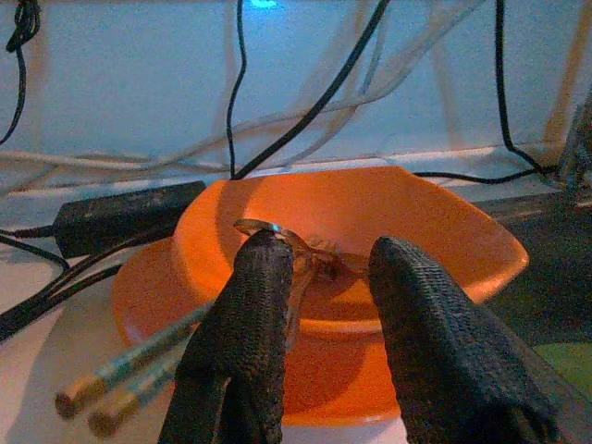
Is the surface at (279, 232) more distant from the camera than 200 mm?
Nope.
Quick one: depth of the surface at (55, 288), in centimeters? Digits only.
26.0
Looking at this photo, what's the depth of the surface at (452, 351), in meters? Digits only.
0.060
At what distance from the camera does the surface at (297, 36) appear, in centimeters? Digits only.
33.4
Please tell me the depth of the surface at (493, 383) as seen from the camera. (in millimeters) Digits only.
55
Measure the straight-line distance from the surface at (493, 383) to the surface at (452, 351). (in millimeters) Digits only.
7
